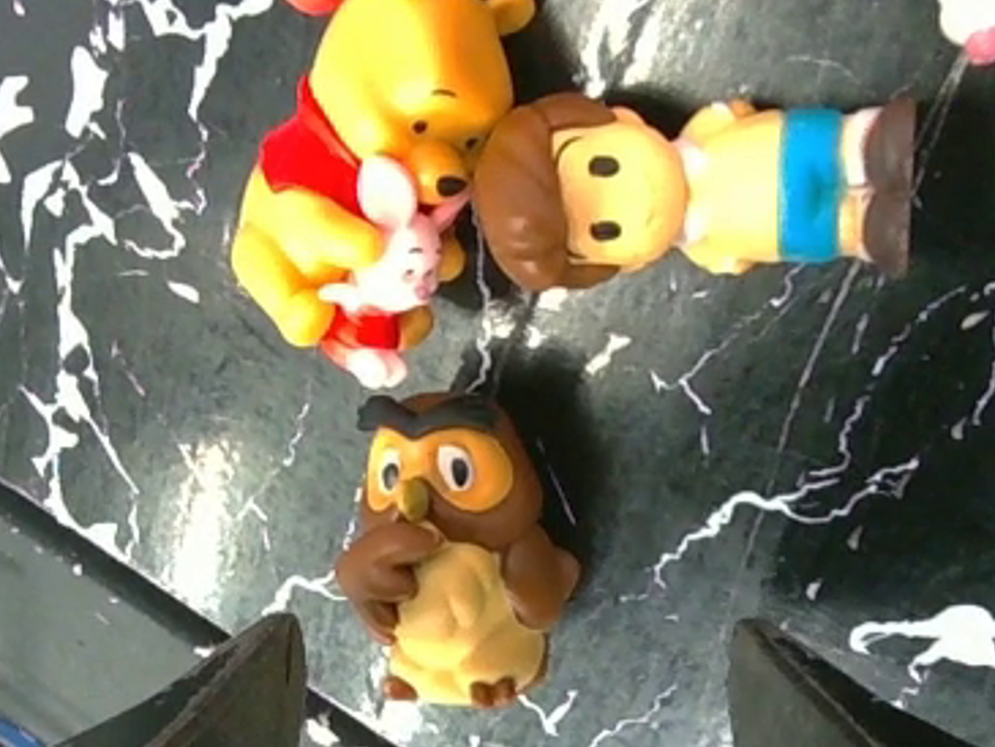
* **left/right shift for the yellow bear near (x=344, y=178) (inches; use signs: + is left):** 0.8
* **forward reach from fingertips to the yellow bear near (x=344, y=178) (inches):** 1.4
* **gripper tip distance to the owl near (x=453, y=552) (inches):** 0.6
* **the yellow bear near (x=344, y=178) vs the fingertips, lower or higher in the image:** higher
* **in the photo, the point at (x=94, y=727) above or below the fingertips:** below
